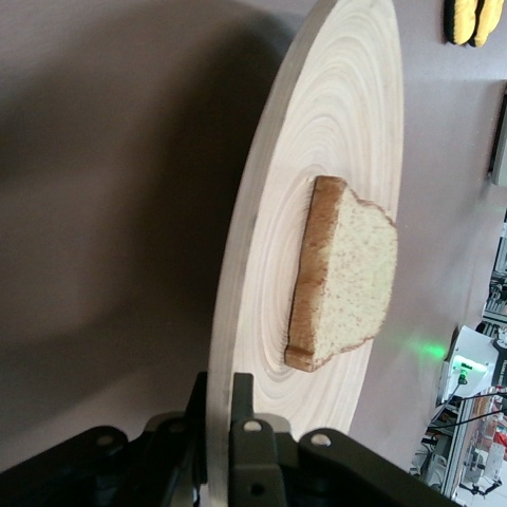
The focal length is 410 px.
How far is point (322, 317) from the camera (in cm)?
23.0
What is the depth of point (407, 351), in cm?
66.8
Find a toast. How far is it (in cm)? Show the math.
Location: (346, 275)
Opposite edges: (330, 359), (359, 199)
Size in pixels = √((359 − 330)² + (359 − 199)²) = 163 px
Actual size ≈ 9.9 cm
Distance from the camera = focal length × actual size ÷ size in pixels = 410 × 9.9 ÷ 163 = 24.9 cm
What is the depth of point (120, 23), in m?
0.155
